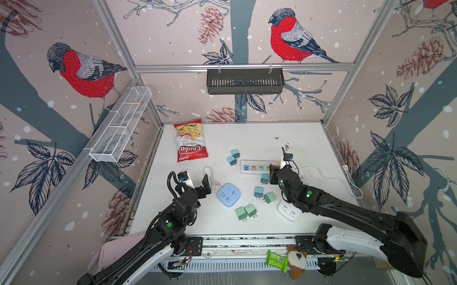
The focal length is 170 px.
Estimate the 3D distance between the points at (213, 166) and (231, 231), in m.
0.35
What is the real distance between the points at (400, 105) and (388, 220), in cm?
47.7
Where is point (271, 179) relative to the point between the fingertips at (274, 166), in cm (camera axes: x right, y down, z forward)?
-3.5, 3.9, -9.7
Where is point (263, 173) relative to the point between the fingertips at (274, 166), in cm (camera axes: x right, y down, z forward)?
-3.1, 5.9, 13.1
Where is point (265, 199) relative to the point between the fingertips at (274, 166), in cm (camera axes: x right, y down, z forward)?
-3.3, 17.6, 5.3
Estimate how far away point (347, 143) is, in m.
1.02
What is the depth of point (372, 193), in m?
0.84
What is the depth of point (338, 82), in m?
1.04
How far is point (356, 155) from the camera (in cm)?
95.0
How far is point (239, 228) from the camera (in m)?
0.80
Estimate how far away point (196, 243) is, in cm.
75.3
